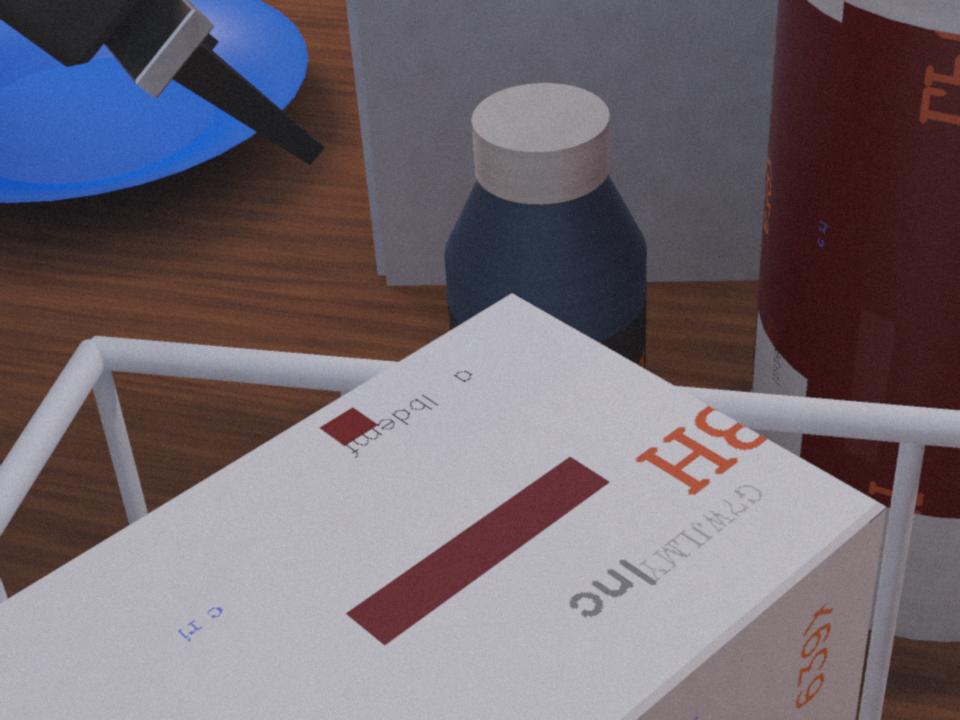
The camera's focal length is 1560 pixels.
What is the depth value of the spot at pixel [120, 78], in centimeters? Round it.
60

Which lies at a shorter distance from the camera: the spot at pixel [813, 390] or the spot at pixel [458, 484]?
spot at pixel [458, 484]

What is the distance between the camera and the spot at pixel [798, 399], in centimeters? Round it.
25

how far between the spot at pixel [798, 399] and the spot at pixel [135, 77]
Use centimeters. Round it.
15

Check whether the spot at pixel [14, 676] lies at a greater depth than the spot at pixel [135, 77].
No

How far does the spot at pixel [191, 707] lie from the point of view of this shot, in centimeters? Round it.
17

